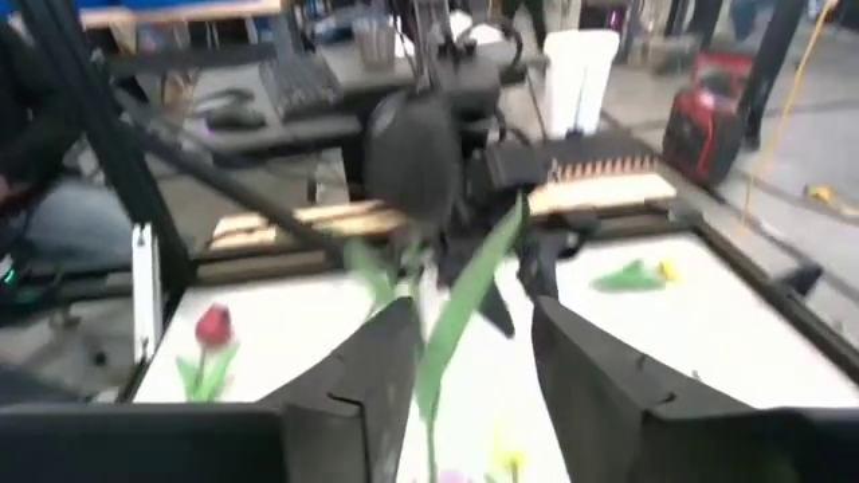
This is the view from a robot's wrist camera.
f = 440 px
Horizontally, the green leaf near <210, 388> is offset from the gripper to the left.
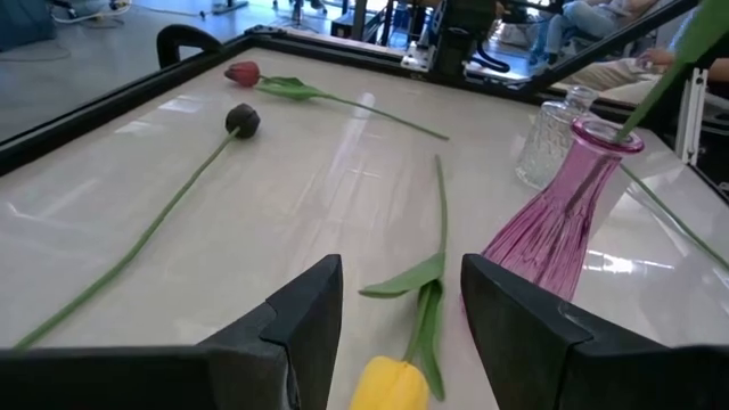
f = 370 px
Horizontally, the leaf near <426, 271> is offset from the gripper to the right.
